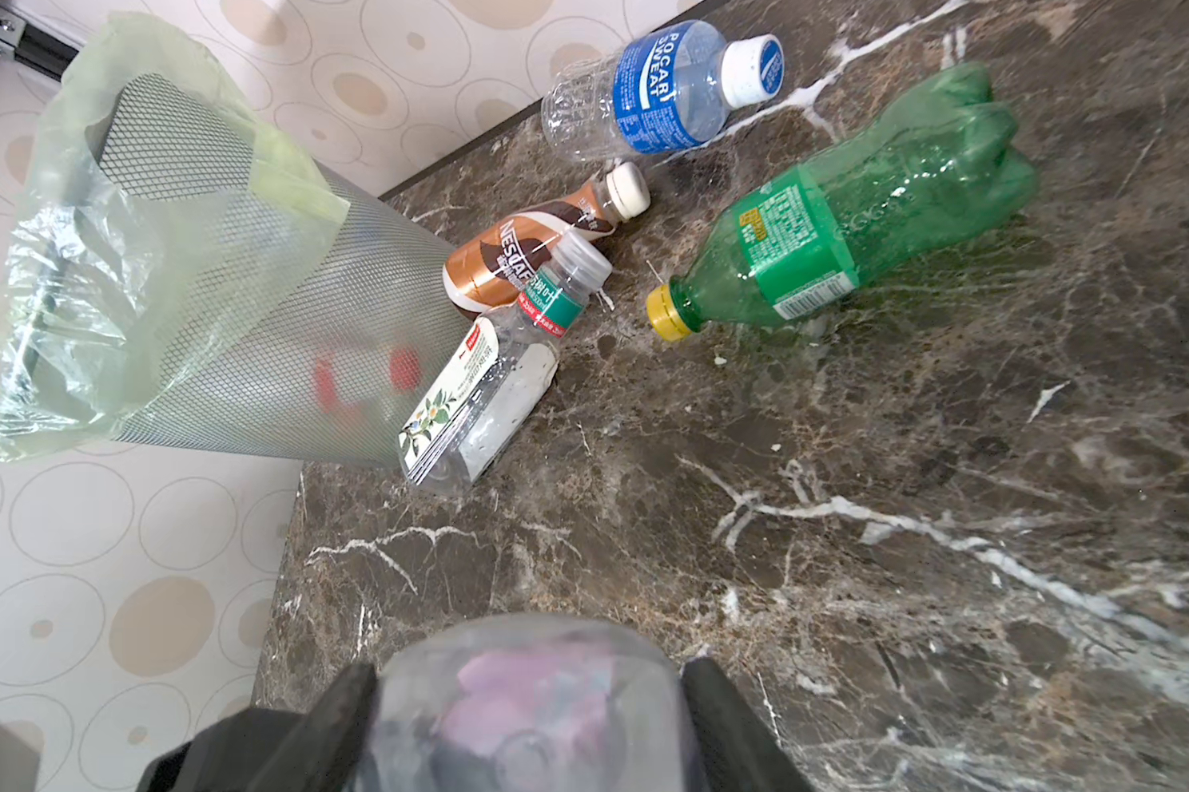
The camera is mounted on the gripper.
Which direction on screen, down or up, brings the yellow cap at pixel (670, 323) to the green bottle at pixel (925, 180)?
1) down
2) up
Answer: 2) up
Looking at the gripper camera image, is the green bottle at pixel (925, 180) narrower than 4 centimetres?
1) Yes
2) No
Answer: 2) No
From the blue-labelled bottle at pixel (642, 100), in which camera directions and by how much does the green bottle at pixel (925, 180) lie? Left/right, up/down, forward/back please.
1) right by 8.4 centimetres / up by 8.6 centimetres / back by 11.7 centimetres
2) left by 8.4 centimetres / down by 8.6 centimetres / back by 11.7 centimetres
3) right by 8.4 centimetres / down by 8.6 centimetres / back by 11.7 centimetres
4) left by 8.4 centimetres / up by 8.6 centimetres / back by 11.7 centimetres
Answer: 3) right by 8.4 centimetres / down by 8.6 centimetres / back by 11.7 centimetres
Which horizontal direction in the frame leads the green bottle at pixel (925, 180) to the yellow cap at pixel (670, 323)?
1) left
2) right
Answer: 1) left
